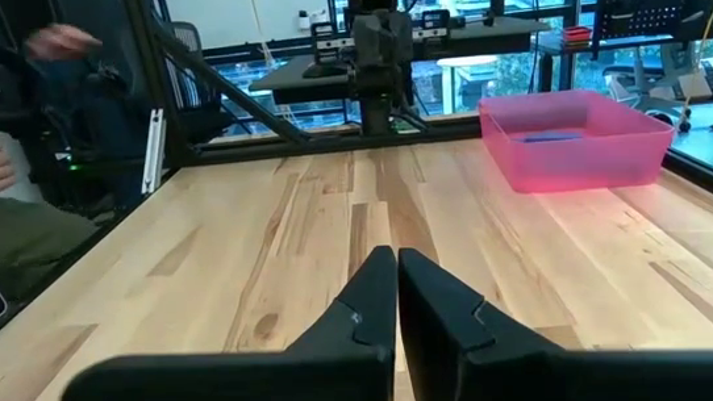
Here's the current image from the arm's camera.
[INFO] deeper of point 345,159 and point 422,191: point 345,159
[INFO] point 428,220 camera distance: 490 mm
[INFO] depth reading for point 272,239: 489 mm
[INFO] point 421,172 or point 709,318 in front: point 709,318
[INFO] estimated depth of point 282,36: 3074 mm
